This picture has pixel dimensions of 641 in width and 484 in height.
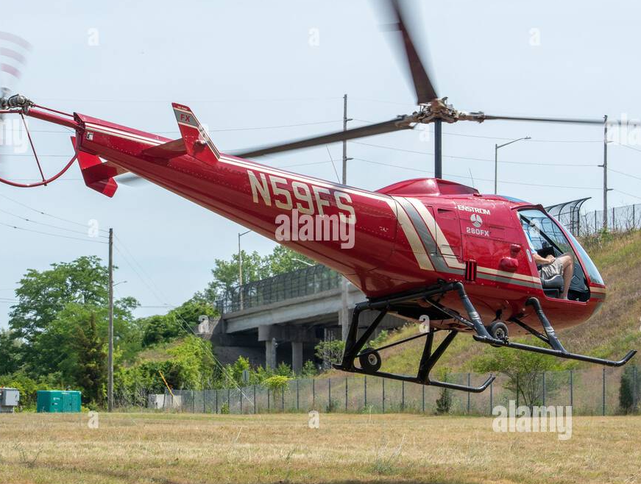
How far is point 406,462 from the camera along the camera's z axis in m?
19.5

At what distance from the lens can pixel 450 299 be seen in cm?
1746

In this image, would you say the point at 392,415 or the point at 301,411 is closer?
the point at 392,415

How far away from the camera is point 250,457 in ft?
64.8

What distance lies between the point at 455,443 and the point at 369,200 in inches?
345

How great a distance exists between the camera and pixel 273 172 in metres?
16.1

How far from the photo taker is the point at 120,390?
76774mm

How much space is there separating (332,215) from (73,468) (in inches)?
246

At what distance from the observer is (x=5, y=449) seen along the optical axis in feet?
68.6

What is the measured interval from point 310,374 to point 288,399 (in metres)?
19.4

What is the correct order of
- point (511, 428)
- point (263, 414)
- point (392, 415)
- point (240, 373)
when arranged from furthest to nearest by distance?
point (240, 373) → point (263, 414) → point (392, 415) → point (511, 428)

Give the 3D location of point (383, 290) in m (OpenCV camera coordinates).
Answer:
(1.07, 0.83, 17.51)

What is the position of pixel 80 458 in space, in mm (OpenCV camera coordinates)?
(-4490, 4056, 19242)

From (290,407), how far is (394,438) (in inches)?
1217

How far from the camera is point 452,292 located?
56.8ft

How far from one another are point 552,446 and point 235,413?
3758cm

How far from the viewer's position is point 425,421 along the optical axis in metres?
36.7

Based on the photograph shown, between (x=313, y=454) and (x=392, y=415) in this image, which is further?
(x=392, y=415)

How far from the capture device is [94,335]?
261ft

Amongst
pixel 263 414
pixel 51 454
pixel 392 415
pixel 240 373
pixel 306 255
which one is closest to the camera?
pixel 306 255

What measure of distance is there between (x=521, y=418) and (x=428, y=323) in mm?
19806

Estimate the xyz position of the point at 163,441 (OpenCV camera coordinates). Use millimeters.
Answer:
(-3694, 4709, 24249)

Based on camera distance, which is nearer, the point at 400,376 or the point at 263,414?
the point at 400,376
